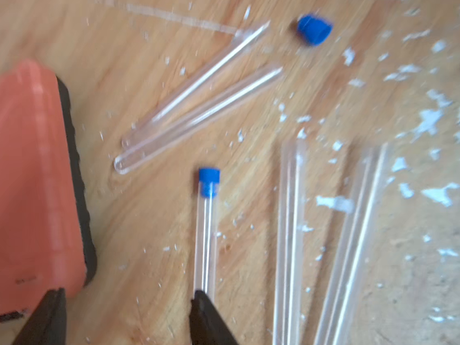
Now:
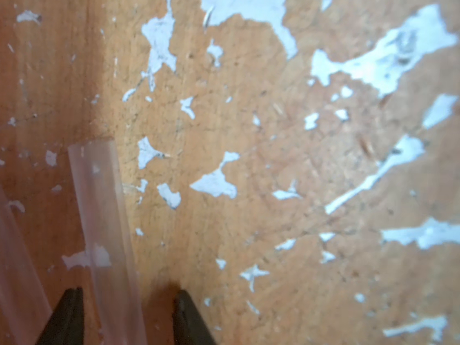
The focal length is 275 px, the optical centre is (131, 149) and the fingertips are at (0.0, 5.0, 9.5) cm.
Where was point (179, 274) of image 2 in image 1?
[395, 235]
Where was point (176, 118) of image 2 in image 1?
[425, 156]
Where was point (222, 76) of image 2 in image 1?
out of view
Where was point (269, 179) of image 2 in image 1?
out of view
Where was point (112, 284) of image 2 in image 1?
[347, 223]
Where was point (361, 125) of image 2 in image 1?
out of view
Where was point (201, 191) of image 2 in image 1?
[427, 195]
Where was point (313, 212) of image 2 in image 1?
out of view
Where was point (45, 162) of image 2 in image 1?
[332, 146]
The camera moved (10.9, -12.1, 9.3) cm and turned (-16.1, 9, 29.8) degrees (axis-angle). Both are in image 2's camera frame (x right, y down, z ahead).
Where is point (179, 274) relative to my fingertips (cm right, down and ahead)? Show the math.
Same point in image 1: (395, 235)
Lens distortion: small
Without the rotation = (395, 235) rotated by (16.1, -9, -29.8) degrees = (316, 37)
Disparity in y = 37 - 274 = -237 px
Pixels from centre = 37 - 149 = -112 px
Depth = (focal length * move down - pixels from centre * move ahead) / disparity = (275 * (-12.1) - (-112) * 9.3) / (-237) = (-3327.5 - (-1041.6)) / (-237) = -2285.9 / (-237) = 9.6 cm
Right of the camera ≈ 1.7 cm
Down from the camera ≈ 4.1 cm
Offset = (right, down, depth) - fingertips = (1.7, 4.1, 9.6) - (0.0, 5.0, 9.5) = (1.7, -0.9, 0.1) cm
Between the fingers? maybe
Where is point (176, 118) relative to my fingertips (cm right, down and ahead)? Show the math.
Same point in image 1: (425, 156)
Lens distortion: small
Without the rotation = (425, 156) rotated by (16.1, -9, -29.8) degrees = (319, -49)
Disparity in y = -49 - 118 = -167 px
Pixels from centre = -49 - 149 = -198 px
Depth = (focal length * move down - pixels from centre * move ahead) / disparity = (275 * (-12.1) - (-198) * 9.3) / (-167) = (-3327.5 - (-1841.4)) / (-167) = -1486.1 / (-167) = 8.9 cm
Right of the camera = (x - centre x) * depth / focal length = (176 - 131) * 8.9 / 275 = 1.5 cm
Down from the camera = (y - centre y) * depth / focal length = (118 - 149) * 8.9 / 275 = -1.0 cm
Offset = (right, down, depth) - fingertips = (1.5, -1.0, 8.9) - (0.0, 5.0, 9.5) = (1.5, -6.0, -0.6) cm
Between the fingers? no
